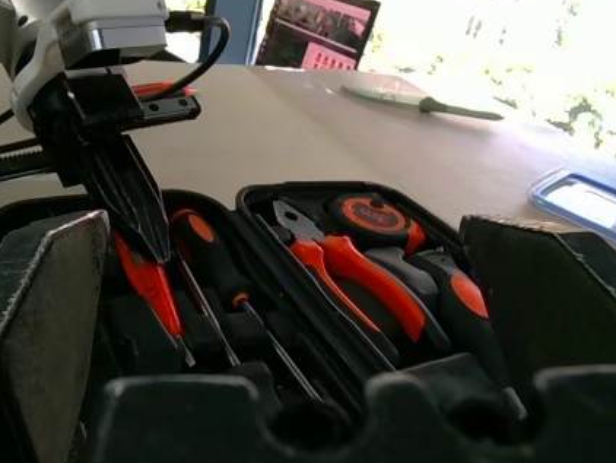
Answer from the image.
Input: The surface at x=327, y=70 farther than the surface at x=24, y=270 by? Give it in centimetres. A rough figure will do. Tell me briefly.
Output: Something like 84cm.
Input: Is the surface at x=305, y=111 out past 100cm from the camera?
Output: no
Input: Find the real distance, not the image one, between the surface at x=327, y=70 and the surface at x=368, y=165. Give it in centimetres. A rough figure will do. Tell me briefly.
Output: It comes to 37cm.
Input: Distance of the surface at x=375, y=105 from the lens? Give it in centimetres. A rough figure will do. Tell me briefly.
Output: Roughly 78cm from the viewpoint.
